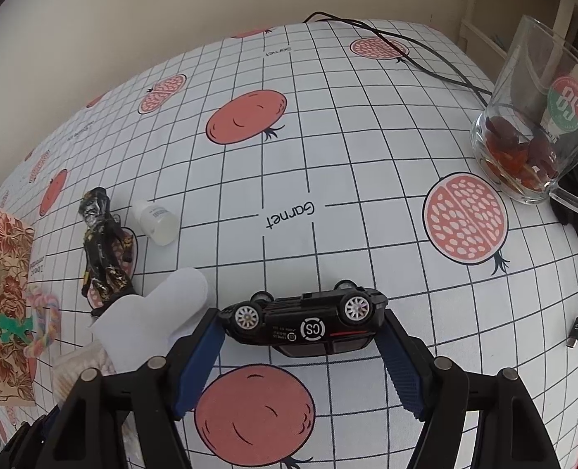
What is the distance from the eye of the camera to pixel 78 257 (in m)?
0.17

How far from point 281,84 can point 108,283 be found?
0.21 metres

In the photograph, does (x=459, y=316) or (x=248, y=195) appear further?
(x=248, y=195)

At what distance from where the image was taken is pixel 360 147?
163 mm

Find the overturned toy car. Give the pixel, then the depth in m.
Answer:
[305, 321], 0.092 m

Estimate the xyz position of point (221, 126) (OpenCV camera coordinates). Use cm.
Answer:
(-5.6, -9.0, 19.4)

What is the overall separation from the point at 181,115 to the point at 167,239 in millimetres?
137

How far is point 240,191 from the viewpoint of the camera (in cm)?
16.4

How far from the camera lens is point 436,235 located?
131mm

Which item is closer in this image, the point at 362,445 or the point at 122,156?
the point at 362,445

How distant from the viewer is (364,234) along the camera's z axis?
139mm

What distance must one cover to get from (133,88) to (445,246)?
0.42 meters

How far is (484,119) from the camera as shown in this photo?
12.6cm

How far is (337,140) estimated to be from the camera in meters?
0.17

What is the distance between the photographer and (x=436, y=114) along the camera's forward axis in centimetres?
16.7

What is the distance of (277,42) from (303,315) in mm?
309

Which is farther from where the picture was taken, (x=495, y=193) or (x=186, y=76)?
(x=186, y=76)

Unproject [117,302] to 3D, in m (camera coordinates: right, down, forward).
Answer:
(-0.101, 0.039, 0.121)
